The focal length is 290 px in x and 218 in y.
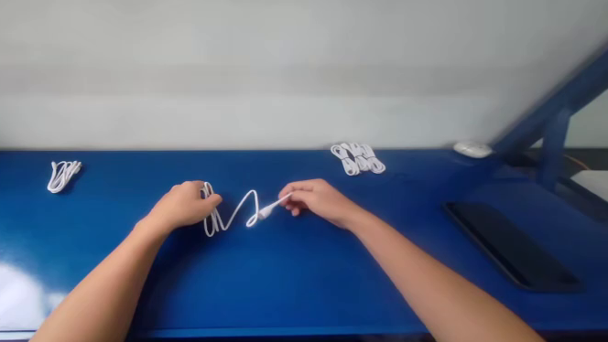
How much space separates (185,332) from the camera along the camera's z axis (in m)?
0.37

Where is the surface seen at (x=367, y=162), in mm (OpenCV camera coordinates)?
(114, -25, 650)

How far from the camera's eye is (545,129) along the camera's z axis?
76.7 cm

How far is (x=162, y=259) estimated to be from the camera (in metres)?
0.38

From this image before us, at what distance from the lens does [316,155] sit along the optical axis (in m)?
0.65

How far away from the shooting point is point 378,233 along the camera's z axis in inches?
16.97

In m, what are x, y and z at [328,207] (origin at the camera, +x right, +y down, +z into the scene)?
(0.027, 0.063, 0.430)

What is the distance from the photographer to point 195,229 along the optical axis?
41.8 centimetres

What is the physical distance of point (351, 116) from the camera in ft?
2.12

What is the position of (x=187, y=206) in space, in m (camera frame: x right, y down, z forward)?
(-0.148, 0.064, 0.367)

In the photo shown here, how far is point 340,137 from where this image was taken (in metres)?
0.68

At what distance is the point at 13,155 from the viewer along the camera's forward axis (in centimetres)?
43.0

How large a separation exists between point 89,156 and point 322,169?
45.9 cm
